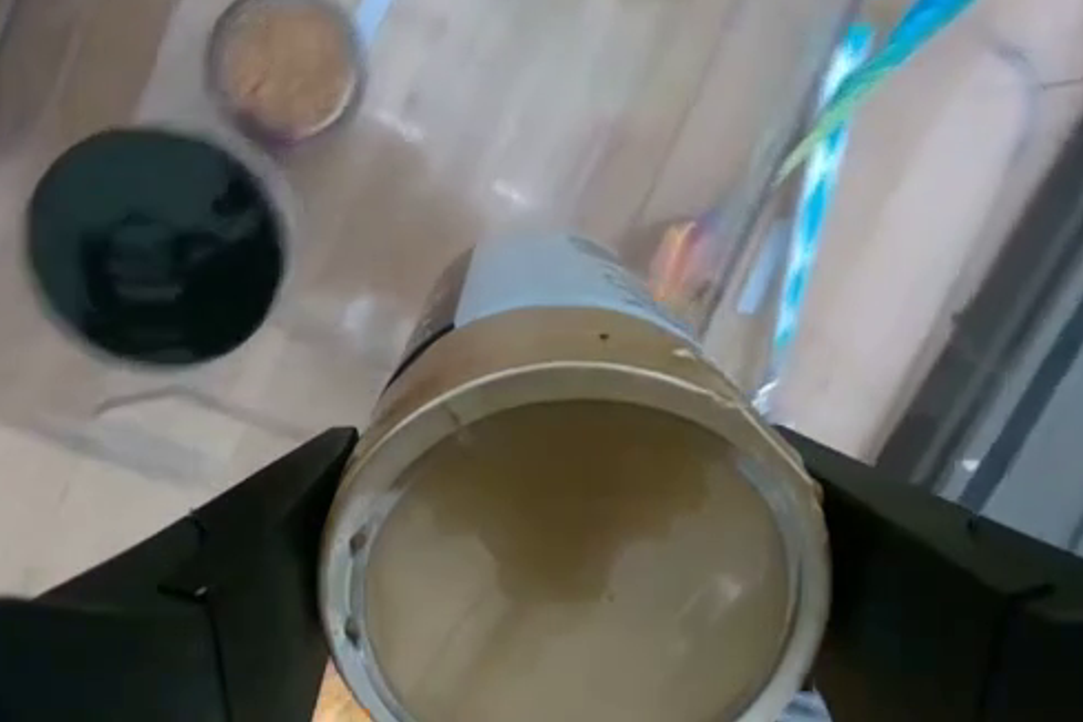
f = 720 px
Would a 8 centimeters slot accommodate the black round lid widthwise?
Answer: Yes
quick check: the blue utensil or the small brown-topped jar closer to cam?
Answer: The small brown-topped jar
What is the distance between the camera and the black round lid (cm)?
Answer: ~12.7 centimeters
